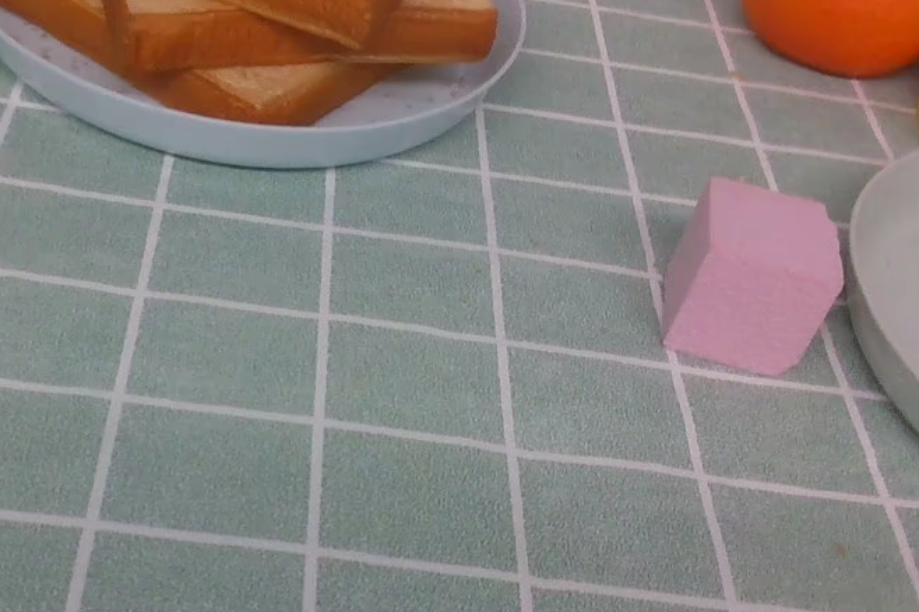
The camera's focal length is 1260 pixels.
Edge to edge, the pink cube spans 4 centimeters.
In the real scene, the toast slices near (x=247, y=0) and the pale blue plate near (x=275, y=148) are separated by 4 centimeters, point to point.
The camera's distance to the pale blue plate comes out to 36 centimeters.
